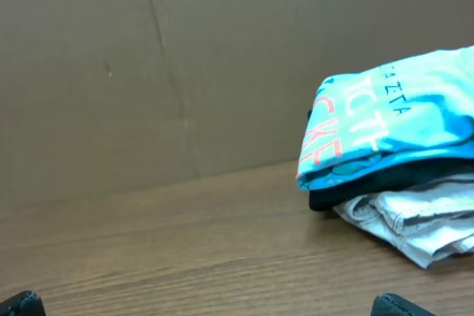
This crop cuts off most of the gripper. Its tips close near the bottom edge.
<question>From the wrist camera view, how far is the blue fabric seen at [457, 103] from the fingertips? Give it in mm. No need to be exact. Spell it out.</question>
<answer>three hundred twenty-four millimetres</answer>
